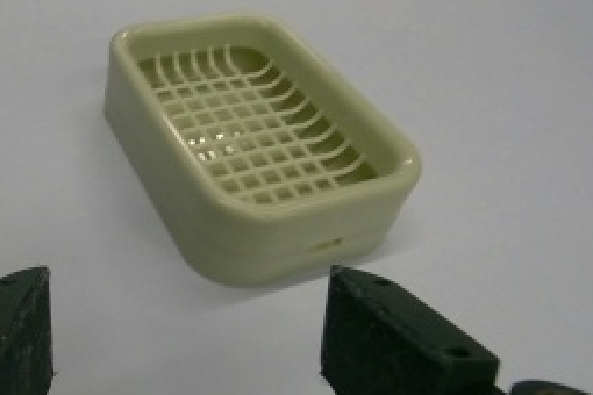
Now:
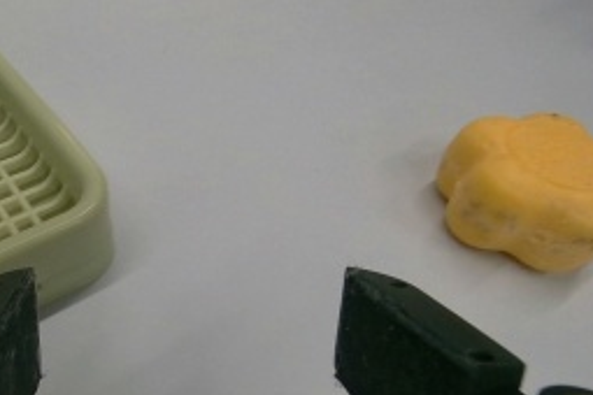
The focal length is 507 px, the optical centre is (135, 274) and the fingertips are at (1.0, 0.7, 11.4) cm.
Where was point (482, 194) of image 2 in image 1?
out of view
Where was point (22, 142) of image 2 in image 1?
[309, 112]
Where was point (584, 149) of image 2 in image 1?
out of view
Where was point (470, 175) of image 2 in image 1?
out of view
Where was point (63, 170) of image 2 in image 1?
[362, 141]
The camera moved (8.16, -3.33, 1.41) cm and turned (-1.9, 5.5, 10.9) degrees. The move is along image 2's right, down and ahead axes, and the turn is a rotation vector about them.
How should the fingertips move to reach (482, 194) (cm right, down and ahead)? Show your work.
Match in image 1: out of view, so can't triangulate
Depth by eye: about 17.9 cm
Right of the camera: about 12.4 cm
Down from the camera: about -2.9 cm
From the fingertips = (right, down, depth) - fingertips = (12.4, -2.9, 17.9) - (1.0, 0.7, 11.4) = (11.4, -3.6, 6.5) cm
Would closing now pinch that exact spot? no
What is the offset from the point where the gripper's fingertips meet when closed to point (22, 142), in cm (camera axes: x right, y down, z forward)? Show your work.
Match in image 1: (309, 112)
Lens distortion: small
With the camera's turn undone = (309, 112) rotated by (1.9, -5.5, -10.9) degrees = (224, 72)
Shift in x = 224 - 22 = 202 px
Pixels from centre = 224 - 135 = 89 px
Depth = (focal length * move right - pixels from centre * move ahead) / shift = (507 * 8.16 - 89 * 1.41) / 202 = (4137.12 - 125.49) / 202 = 4011.63 / 202 = 19.9 cm
Right of the camera = (x - centre x) * depth / focal length = (22 - 135) * 19.9 / 507 = -4.4 cm
Down from the camera = (y - centre y) * depth / focal length = (142 - 274) * 19.9 / 507 = -5.2 cm
From the fingertips = (right, down, depth) - fingertips = (-4.4, -5.2, 19.9) - (1.0, 0.7, 11.4) = (-5.4, -5.9, 8.5) cm
Would closing now pinch that exact spot? no
